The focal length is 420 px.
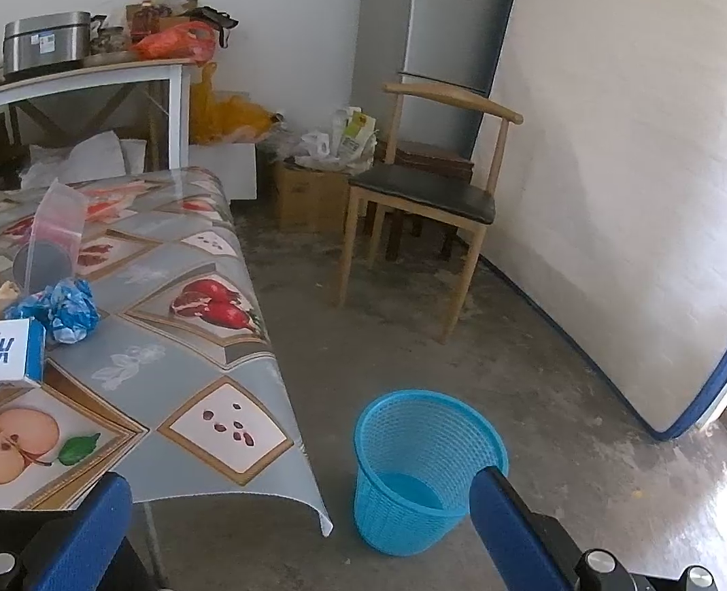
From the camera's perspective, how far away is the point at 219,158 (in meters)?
1.79

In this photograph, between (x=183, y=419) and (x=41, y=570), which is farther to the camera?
(x=183, y=419)

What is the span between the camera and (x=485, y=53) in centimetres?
179.6

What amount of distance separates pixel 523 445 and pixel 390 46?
1.84 meters

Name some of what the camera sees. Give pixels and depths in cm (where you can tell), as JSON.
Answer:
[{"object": "fridge", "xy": [438, 13], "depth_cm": 164.0}, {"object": "mattress", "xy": [663, 183]}, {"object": "blue mesh bin", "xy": [421, 469]}]

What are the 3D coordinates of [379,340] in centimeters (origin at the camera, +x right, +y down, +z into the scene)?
(4.8, 12.9, 120.7)

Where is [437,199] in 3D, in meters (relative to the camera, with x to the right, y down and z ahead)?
(0.205, -0.263, 1.113)

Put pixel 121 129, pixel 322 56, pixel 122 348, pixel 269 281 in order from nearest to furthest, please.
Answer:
pixel 122 348
pixel 269 281
pixel 121 129
pixel 322 56

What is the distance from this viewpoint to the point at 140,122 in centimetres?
164.4

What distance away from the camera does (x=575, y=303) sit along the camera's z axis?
1399 mm

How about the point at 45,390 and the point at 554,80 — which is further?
the point at 554,80

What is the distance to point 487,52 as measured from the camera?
178.6 centimetres

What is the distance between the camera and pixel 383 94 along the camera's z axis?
1963mm

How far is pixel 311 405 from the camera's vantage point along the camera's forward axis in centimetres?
93.1

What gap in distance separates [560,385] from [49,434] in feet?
4.23

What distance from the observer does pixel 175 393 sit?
24.7cm

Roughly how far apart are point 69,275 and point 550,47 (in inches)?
73.08

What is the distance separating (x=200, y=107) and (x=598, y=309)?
1.86 m
